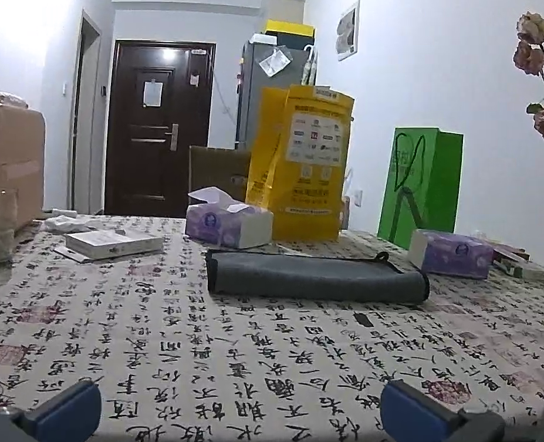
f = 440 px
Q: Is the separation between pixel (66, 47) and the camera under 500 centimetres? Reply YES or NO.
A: YES
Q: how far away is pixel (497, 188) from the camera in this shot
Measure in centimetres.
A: 120.7 centimetres
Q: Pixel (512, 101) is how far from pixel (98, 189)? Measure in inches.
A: 169.4 inches
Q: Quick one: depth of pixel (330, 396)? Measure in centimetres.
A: 30.7 centimetres
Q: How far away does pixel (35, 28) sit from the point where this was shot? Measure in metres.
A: 2.538 metres
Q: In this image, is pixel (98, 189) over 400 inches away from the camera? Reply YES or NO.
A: NO
